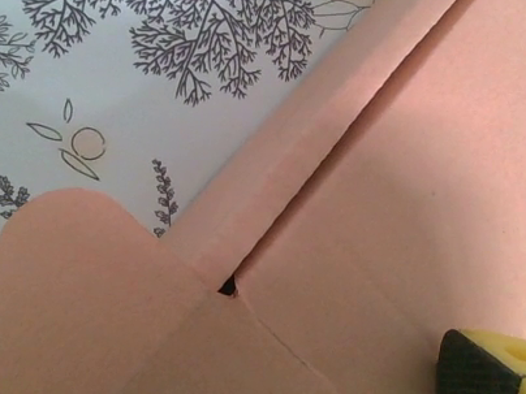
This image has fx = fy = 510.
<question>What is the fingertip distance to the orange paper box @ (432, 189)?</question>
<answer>Roughly 5.0 centimeters</answer>
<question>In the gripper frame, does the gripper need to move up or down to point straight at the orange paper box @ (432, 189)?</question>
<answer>Up</answer>
